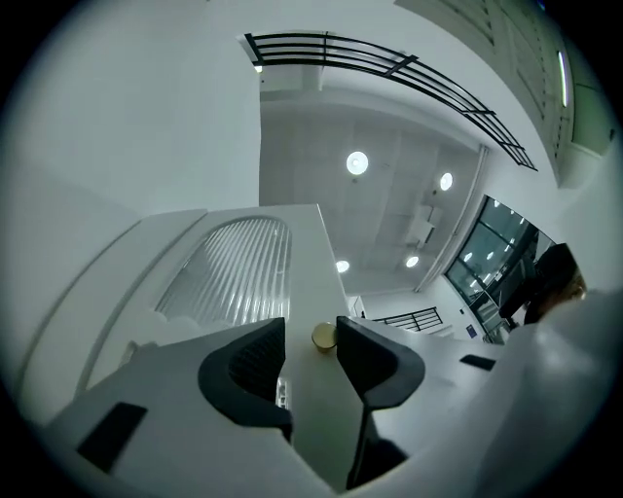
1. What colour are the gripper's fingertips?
The gripper's fingertips are black.
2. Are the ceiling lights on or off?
They are on.
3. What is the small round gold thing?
It is a knob.
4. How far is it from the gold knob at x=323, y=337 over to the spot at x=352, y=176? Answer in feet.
roughly 17 ft
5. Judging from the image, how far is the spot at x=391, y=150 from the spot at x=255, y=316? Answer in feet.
roughly 18 ft
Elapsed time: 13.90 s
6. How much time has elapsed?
13.90 s
